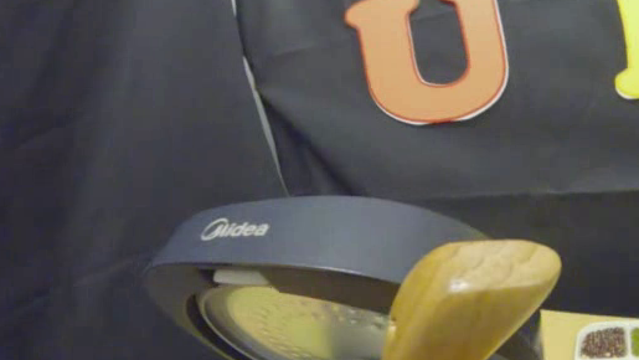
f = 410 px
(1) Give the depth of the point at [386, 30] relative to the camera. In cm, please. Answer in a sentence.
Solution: The camera sees the point at [386, 30] at a depth of 67.4 cm.
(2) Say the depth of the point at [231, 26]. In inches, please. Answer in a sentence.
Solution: The distance from the camera to the point at [231, 26] is 30.4 in.
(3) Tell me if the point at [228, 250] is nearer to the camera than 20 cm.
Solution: Yep.
